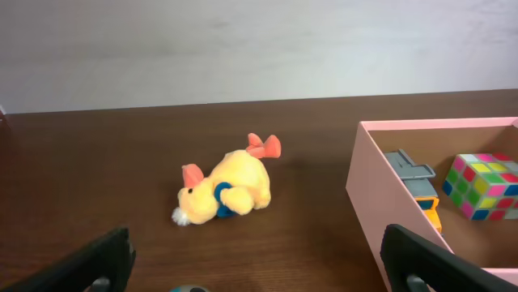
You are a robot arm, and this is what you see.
(1) Given a maximum fingertip travel of 0.1 m, is the yellow plush duck out of reach of the gripper? Answer in JSON.
Solution: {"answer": true}
(2) which direction does the colour cube at [481, 183] need to be dragged to reach the yellow plush duck, right or left? Answer in JSON.
Solution: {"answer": "left"}
(3) Would 0.1 m of travel straight ahead put the fingertips short of the colour cube at [481, 183]? Answer in JSON.
Solution: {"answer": true}
